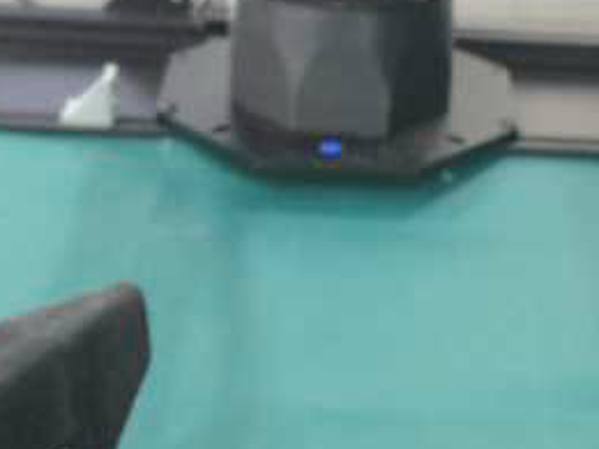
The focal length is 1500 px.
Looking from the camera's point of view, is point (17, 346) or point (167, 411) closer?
point (17, 346)

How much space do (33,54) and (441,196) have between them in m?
0.322

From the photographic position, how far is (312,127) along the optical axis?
82.6 cm

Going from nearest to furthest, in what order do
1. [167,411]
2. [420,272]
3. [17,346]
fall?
[17,346] < [167,411] < [420,272]

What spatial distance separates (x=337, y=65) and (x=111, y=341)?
67.2 centimetres

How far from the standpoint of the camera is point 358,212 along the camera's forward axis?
78.7cm

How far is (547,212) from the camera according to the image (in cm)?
78.7

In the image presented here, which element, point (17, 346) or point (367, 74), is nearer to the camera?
point (17, 346)

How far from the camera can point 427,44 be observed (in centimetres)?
82.4

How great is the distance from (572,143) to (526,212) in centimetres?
8.5

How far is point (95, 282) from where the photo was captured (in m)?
0.723

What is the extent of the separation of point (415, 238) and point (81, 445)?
0.630m

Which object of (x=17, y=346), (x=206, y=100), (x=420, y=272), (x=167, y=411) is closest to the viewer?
(x=17, y=346)

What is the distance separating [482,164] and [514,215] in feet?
0.206

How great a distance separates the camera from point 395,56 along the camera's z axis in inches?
31.95

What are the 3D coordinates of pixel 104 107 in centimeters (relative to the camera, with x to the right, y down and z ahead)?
(-11.2, -6.8, 88.3)

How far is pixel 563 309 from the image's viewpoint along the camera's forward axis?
699mm

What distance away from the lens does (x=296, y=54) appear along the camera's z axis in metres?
0.811

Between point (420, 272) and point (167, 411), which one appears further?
point (420, 272)

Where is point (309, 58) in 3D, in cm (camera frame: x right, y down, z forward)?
(0.6, -8.9, 80.9)

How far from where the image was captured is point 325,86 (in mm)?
814

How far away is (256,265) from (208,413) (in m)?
0.126

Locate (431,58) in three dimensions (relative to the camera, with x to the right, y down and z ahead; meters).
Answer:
(0.073, -0.092, 0.830)
